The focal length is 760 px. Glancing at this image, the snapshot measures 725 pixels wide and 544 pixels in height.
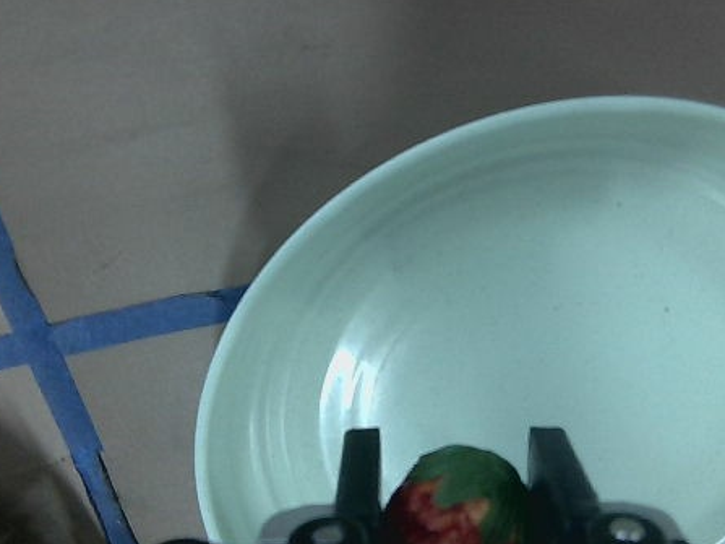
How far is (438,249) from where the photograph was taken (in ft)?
0.630

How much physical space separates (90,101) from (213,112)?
2.9 cm

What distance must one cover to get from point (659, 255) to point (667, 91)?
42mm

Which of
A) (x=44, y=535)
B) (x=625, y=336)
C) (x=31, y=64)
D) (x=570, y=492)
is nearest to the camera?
(x=570, y=492)

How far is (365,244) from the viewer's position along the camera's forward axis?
0.184 meters

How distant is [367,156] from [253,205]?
0.031 metres

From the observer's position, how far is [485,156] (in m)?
0.172

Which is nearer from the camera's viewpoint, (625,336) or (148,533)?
(625,336)

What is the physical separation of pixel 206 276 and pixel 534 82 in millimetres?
97

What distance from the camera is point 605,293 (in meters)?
0.200

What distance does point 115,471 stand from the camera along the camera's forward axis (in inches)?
8.87

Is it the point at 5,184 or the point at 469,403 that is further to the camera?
the point at 469,403

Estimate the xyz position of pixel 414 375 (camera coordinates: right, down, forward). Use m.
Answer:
(0.014, 0.029, 0.208)

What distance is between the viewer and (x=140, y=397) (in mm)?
215

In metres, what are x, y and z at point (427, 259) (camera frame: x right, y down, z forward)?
(0.017, -0.003, 0.193)

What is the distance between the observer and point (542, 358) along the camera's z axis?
20.8 centimetres

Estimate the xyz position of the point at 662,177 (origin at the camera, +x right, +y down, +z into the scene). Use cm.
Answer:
(7.3, -2.3, 18.2)

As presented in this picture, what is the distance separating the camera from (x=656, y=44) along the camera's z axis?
7.06 inches

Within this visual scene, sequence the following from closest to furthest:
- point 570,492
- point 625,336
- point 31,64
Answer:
1. point 570,492
2. point 31,64
3. point 625,336

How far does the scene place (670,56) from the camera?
0.180 m

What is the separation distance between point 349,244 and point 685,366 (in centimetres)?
10.4

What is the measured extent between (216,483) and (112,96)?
0.325ft

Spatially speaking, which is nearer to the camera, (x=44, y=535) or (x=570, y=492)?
(x=570, y=492)
